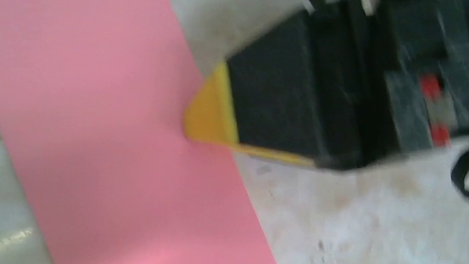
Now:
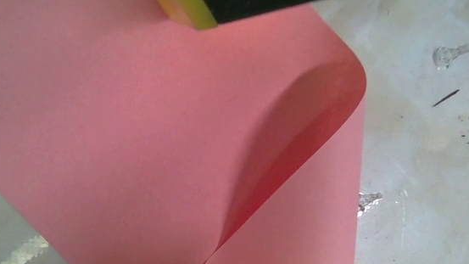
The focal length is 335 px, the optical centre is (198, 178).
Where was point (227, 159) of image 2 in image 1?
[141, 168]
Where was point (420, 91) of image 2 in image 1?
[251, 162]
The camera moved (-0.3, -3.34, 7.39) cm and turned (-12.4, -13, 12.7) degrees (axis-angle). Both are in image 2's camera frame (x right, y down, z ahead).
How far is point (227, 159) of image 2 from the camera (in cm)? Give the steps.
In image 1: (141, 168)
Lens distortion: small
With the camera's turn undone = (141, 168) rotated by (12.4, 13, -12.7) degrees = (208, 99)
Disparity in y = 99 - 159 = -60 px
Pixels from centre = 99 - 178 = -79 px
Depth = (focal length * move down - pixels from centre * move ahead) / disparity = (335 * (-3.34) - (-79) * 7.39) / (-60) = (-1118.9 - (-583.81)) / (-60) = -535.09 / (-60) = 8.9 cm
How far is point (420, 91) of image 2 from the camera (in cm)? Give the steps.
In image 1: (251, 162)
Lens distortion: small
With the camera's turn undone = (251, 162) rotated by (12.4, 13, -12.7) degrees = (323, 62)
Disparity in x = 323 - 420 = -97 px
Pixels from centre = 323 - 198 = 125 px
Depth = (focal length * move right - pixels from centre * move ahead) / disparity = (335 * (-0.3) - 125 * 7.39) / (-97) = (-100.5 - 923.75) / (-97) = -1024.25 / (-97) = 10.6 cm
